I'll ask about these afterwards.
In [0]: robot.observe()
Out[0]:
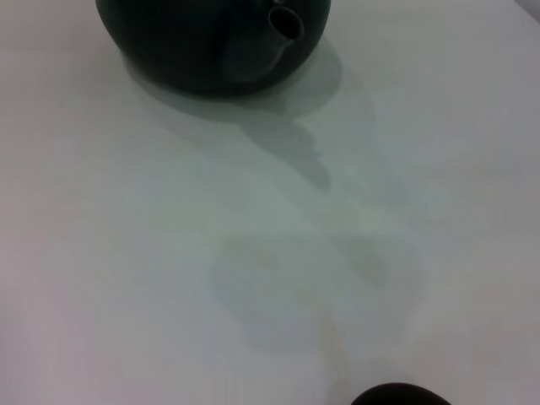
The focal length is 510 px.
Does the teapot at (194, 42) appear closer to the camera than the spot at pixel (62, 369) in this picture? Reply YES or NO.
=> NO.
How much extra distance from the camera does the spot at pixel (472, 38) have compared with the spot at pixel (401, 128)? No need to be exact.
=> It's 7 centimetres farther away.
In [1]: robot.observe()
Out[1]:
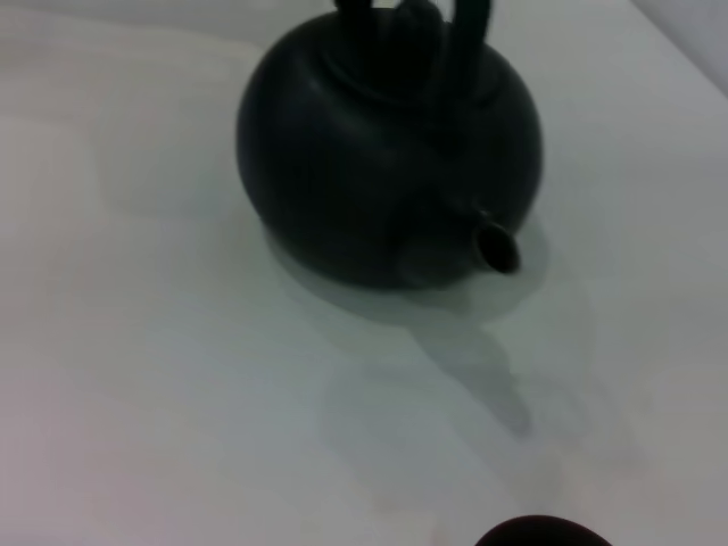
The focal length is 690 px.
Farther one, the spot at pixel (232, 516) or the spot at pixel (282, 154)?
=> The spot at pixel (282, 154).
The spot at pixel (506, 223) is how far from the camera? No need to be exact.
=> It's roughly 27 centimetres from the lens.
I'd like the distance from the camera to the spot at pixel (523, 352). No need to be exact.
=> Approximately 29 centimetres.
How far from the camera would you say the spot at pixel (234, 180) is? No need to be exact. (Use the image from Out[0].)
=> Its depth is about 26 centimetres.
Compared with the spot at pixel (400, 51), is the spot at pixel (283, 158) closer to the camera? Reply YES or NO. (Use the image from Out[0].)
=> YES.
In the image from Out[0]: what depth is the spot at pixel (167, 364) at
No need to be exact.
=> 20 centimetres or so.
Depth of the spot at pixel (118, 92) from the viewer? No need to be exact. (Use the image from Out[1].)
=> Estimated at 36 centimetres.
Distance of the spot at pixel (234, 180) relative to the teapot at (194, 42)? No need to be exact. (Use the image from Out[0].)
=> It comes to 7 centimetres.
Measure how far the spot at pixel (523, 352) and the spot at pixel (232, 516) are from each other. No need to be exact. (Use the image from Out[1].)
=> It's about 14 centimetres.
